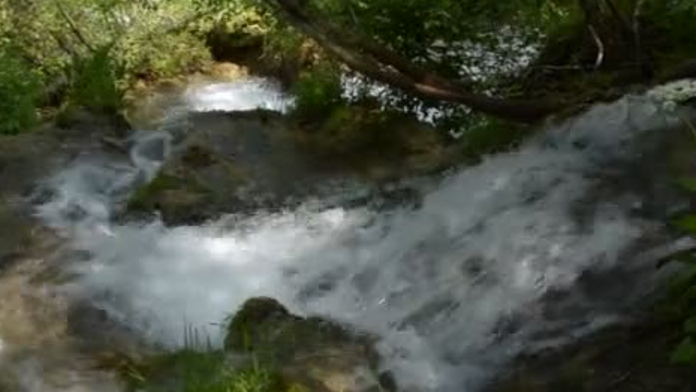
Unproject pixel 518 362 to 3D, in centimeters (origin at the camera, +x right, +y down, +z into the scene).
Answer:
(72, 71, 396)

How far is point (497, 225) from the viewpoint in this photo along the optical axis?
16.7ft

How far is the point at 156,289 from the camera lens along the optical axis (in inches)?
216

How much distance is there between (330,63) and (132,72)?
163 inches

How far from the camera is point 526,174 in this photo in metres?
5.45

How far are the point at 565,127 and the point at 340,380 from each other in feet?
8.23

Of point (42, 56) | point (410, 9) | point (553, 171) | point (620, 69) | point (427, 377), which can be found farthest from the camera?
point (42, 56)

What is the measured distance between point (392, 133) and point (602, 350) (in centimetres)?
441

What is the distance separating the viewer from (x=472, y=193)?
18.6 ft

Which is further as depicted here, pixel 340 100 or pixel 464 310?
pixel 340 100

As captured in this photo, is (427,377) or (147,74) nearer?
(427,377)

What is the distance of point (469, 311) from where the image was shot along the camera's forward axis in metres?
4.51

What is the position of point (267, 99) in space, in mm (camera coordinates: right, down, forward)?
(-986, -1176, 11414)

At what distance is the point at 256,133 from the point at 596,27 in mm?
3094

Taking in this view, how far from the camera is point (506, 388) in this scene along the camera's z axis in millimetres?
3776

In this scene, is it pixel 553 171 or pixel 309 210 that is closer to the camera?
pixel 553 171

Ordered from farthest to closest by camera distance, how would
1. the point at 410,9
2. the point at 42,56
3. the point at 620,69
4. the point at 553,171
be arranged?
1. the point at 42,56
2. the point at 410,9
3. the point at 620,69
4. the point at 553,171

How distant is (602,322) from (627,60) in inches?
116

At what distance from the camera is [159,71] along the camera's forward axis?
1254 centimetres

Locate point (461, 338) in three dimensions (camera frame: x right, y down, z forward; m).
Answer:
(0.53, 0.67, 4.36)

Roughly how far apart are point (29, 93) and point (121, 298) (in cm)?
506

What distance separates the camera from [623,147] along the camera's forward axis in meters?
5.16

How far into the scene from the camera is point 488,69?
7702 mm
